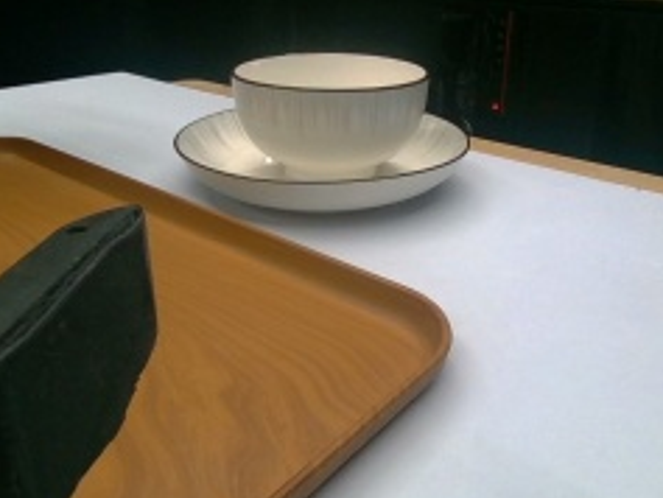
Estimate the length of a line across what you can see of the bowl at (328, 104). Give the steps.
Real size ≈ 10.3 cm
Opposite edges: (239, 116), (421, 116)
Size in the image = 421 − 239 = 182 px
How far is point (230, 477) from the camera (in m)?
0.16
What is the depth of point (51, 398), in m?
0.07
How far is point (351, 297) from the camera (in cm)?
24.8
